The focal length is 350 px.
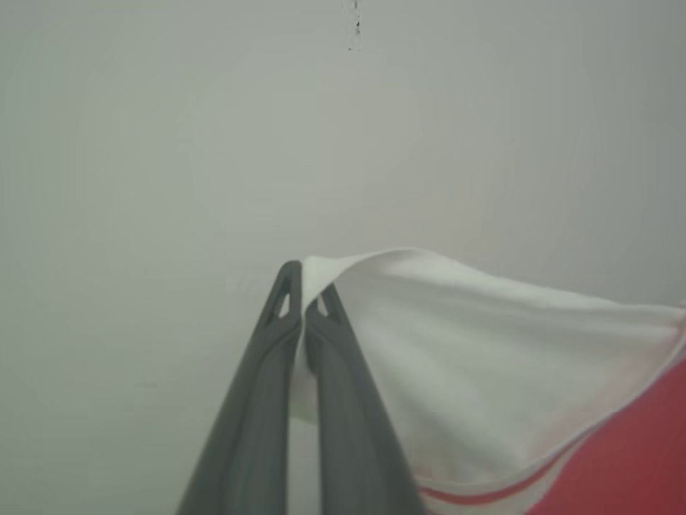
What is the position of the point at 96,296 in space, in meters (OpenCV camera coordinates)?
(-0.250, 0.039, 0.336)

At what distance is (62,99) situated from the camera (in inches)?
13.21

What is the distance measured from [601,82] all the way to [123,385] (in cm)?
70.1

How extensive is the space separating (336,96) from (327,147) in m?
0.066

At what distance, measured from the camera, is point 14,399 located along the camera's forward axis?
35.2cm

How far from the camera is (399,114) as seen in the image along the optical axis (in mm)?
430

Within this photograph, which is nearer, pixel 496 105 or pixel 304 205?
pixel 304 205

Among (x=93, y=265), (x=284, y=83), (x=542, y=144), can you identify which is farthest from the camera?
(x=542, y=144)

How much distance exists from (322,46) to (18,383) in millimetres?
509

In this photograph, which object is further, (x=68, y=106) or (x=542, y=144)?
(x=542, y=144)

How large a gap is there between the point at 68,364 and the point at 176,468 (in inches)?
6.69

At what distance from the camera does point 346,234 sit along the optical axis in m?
0.355

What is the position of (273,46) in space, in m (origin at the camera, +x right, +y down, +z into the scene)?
(-0.080, -0.242, 0.387)

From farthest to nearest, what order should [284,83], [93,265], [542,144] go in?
1. [542,144]
2. [284,83]
3. [93,265]

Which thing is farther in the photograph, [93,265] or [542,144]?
[542,144]

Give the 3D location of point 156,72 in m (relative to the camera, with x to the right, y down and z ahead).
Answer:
(-0.202, -0.202, 0.357)

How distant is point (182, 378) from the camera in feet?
1.215

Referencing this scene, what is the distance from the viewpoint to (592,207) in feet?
1.679

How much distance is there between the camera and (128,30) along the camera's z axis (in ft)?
1.124

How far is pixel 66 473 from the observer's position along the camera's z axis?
15.07 inches

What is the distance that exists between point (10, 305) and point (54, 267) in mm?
67

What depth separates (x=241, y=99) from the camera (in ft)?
1.263

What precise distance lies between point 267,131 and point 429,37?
22.8 centimetres
